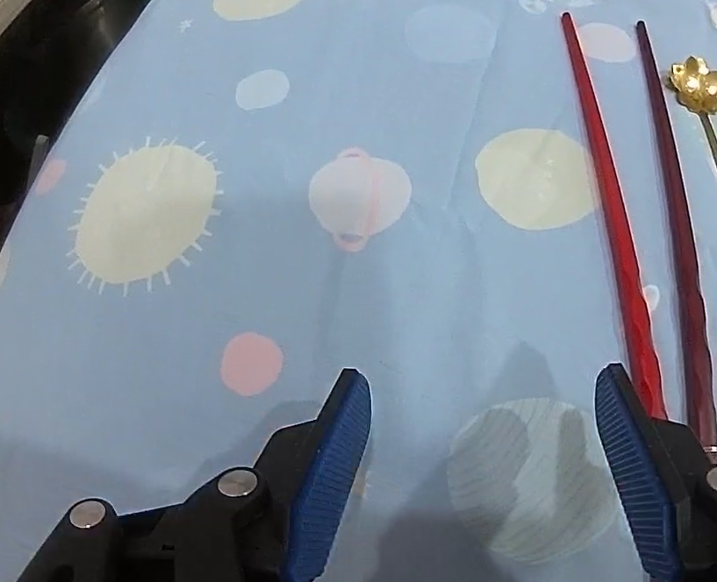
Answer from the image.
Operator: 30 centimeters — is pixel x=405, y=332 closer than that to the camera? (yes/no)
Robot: yes
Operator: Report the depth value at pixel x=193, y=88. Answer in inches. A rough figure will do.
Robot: ~9 inches
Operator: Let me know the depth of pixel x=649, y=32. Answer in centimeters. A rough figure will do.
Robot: ~21 centimeters
